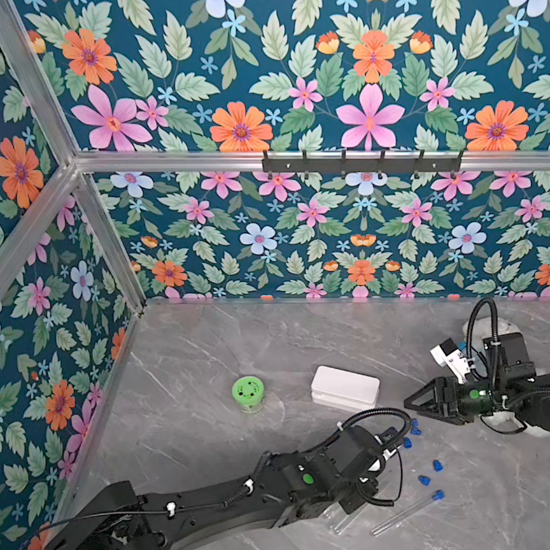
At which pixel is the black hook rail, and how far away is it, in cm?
(421, 162), 93.4 cm
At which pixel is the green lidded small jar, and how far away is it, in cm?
(247, 391), 99.3 cm
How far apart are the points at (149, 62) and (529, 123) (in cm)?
71.1
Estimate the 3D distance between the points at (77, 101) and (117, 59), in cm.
12.4
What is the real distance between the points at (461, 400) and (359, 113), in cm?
57.0
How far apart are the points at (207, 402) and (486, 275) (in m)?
0.753
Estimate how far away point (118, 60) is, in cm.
81.3
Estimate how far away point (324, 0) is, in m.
0.746
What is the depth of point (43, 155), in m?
0.891
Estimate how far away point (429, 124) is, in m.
0.909
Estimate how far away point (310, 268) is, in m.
1.191
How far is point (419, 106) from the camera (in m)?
0.879
